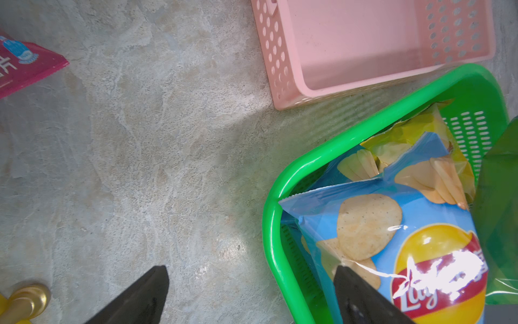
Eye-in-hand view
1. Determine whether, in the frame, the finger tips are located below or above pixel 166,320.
In the frame, the finger tips are above pixel 166,320.
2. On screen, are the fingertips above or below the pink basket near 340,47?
The fingertips appear below the pink basket near 340,47 in the image.
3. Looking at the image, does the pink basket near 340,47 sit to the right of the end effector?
yes
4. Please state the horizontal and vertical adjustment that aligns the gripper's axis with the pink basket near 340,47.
Move the gripper 134 millimetres to the right and 116 millimetres up.
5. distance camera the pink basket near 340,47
276 millimetres, roughly.
